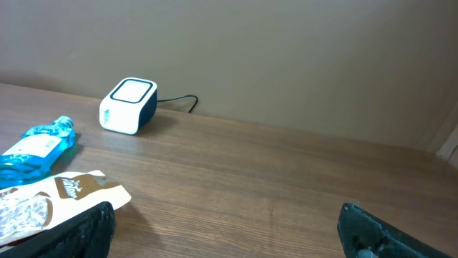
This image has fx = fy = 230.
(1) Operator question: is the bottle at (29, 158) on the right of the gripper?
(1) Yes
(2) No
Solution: 2
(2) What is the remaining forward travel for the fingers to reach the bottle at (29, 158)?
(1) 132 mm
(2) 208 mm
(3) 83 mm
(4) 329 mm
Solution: 2
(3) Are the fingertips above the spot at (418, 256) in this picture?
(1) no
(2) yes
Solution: 2
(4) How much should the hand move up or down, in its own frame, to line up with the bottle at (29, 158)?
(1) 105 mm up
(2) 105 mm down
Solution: 2
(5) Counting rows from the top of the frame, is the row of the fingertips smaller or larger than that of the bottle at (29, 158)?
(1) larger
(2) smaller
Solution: 1
